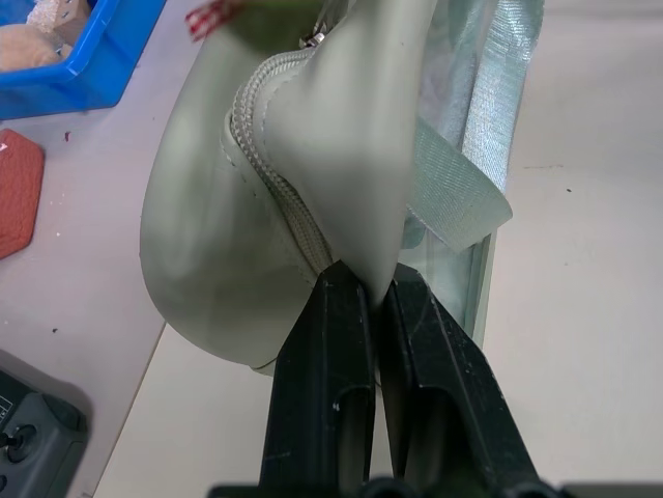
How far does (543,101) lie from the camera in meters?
0.238

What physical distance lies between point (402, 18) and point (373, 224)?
3.9 cm

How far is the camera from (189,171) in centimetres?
9.7

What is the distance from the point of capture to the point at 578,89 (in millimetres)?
234

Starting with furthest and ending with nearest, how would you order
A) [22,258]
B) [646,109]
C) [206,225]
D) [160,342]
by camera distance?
[22,258]
[160,342]
[646,109]
[206,225]

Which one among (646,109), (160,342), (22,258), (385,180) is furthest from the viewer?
(22,258)

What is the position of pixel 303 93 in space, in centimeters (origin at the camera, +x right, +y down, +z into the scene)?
(-0.5, -3.0, 7.8)

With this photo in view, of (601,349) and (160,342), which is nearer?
(601,349)

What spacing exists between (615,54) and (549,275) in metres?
0.143

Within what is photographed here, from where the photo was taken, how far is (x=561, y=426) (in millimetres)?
175

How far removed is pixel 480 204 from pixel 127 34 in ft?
1.397

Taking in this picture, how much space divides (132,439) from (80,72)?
30.7cm

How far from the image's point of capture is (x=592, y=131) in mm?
221

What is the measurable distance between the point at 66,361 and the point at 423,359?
0.316 m

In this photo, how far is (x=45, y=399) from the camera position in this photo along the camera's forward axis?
24.7 centimetres

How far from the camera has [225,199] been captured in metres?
0.091

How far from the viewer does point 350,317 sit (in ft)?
0.229

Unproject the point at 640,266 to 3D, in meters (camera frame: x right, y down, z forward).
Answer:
(0.146, 0.007, 0.189)

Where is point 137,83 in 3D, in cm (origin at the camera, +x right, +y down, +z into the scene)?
(-19.2, -16.9, 40.4)

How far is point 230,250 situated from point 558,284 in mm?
170

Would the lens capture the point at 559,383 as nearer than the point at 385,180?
No

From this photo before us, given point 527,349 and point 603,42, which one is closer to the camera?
point 527,349

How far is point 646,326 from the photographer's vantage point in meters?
0.179
